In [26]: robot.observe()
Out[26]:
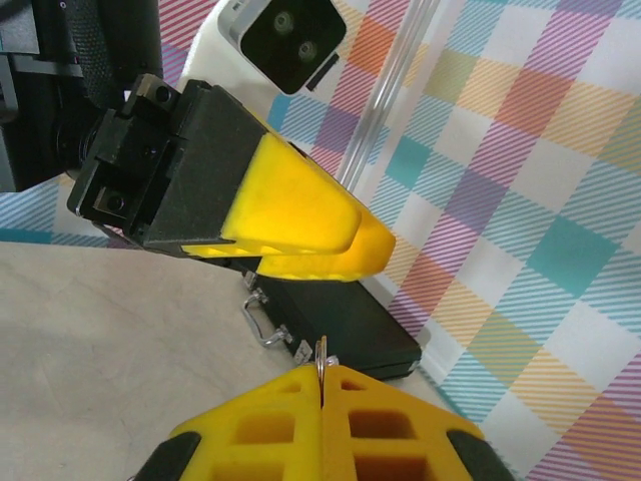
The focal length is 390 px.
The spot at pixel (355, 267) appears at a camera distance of 14.9 centimetres.
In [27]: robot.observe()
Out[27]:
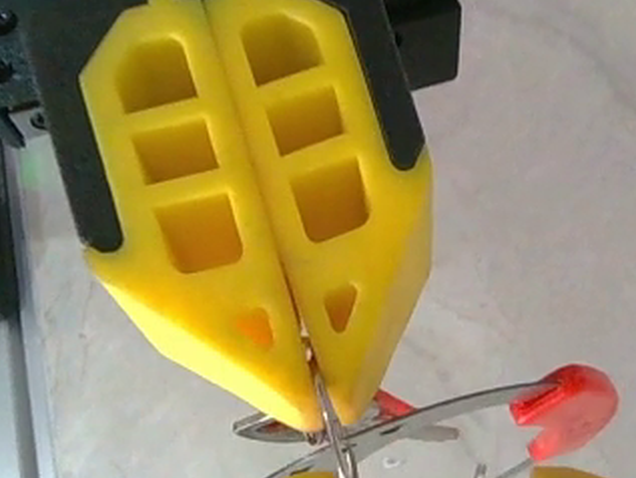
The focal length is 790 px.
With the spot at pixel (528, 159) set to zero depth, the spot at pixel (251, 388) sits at -31.1 centimetres.
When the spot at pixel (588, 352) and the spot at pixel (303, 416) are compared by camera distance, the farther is the spot at pixel (588, 352).
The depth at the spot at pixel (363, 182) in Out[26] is 89.8 centimetres.
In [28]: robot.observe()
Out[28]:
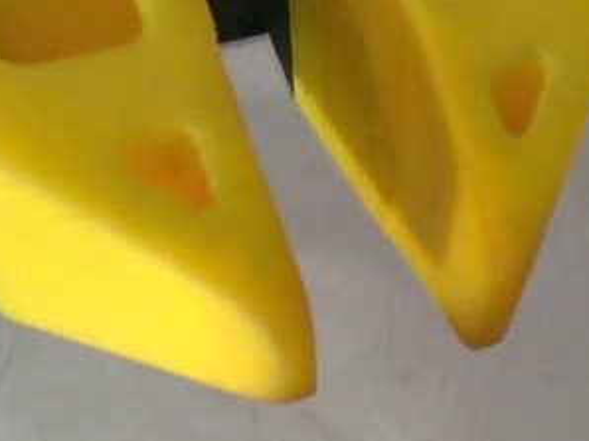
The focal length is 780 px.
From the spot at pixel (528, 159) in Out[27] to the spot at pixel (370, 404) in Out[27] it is 33.3 centimetres.
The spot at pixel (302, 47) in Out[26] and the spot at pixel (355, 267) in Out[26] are 9.8 centimetres apart.
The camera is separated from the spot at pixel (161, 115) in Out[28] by 5.4 centimetres.
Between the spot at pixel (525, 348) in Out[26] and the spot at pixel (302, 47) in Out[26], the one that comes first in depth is the spot at pixel (302, 47) in Out[26].
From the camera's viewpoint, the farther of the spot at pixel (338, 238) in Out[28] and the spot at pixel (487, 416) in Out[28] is the spot at pixel (338, 238) in Out[28].
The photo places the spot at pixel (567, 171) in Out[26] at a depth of 57.0 centimetres.
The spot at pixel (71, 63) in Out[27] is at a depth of 11.5 centimetres.
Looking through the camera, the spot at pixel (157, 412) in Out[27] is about 42.1 centimetres away.
